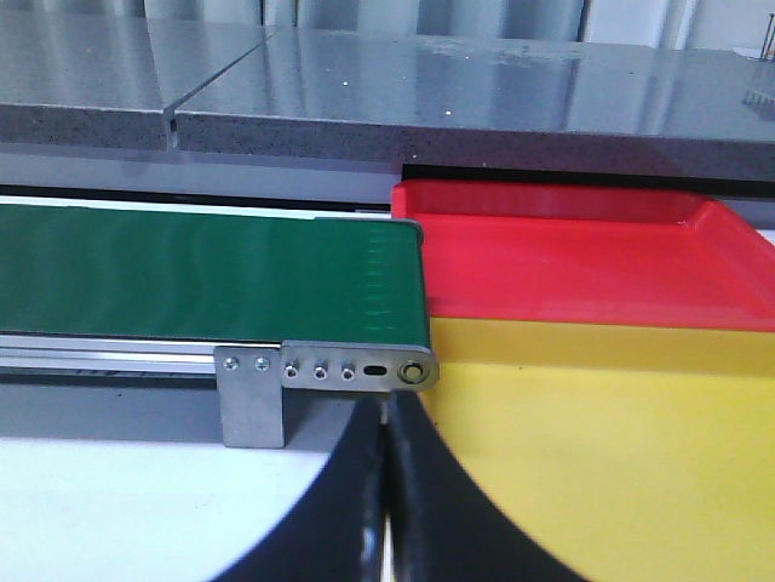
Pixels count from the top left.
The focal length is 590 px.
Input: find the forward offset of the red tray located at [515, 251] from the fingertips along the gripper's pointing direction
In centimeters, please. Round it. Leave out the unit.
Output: 42
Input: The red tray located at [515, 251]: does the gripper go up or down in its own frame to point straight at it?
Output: down
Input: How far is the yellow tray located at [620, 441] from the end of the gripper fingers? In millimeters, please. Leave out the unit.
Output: 270
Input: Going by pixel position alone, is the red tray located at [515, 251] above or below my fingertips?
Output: above
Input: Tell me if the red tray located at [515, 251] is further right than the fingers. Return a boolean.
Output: true
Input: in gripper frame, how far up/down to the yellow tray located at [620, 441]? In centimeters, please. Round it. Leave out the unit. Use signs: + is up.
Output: -14
